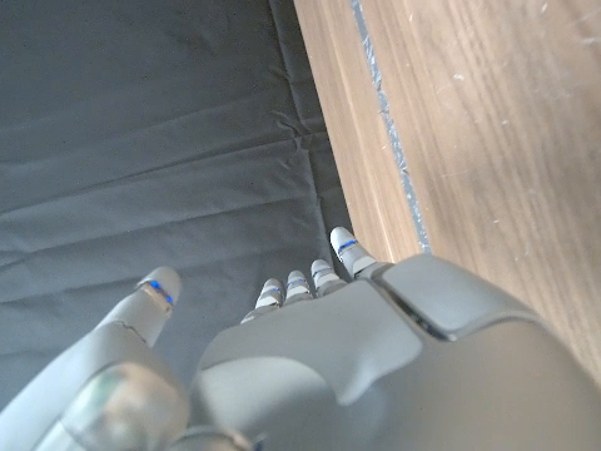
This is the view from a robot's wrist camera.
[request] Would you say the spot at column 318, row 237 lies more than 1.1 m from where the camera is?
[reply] No
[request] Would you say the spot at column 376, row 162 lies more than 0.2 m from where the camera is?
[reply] Yes
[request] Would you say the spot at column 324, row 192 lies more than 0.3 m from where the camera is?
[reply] Yes
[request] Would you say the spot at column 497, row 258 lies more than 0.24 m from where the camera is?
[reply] No
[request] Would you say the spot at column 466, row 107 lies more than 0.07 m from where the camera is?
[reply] Yes
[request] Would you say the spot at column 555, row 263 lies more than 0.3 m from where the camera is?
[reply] No
